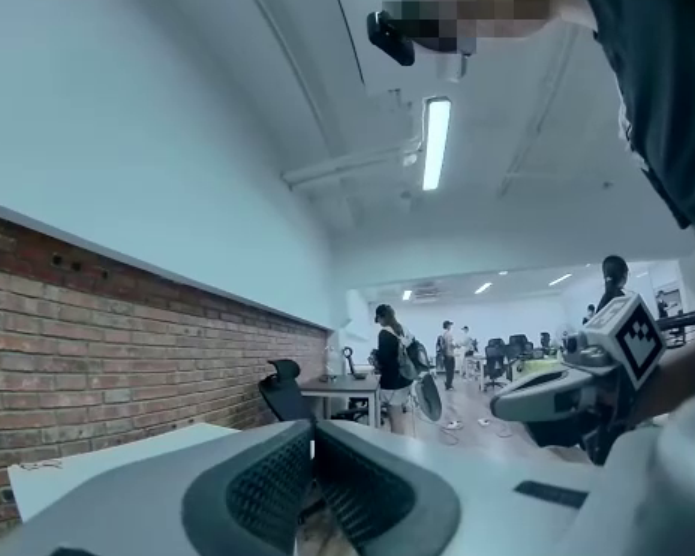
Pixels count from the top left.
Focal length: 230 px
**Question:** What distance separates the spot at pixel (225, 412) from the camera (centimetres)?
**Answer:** Approximately 104.4 cm.

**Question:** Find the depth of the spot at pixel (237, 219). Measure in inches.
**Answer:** Approximately 51.2 in.

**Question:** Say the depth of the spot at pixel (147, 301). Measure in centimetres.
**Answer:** Approximately 74.4 cm.

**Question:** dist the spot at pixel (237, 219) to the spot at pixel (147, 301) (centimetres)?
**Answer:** Approximately 74.1 cm.

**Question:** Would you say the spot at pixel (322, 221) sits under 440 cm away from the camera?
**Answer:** Yes.

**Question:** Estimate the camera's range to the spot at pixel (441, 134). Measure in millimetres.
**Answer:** Approximately 1835 mm.

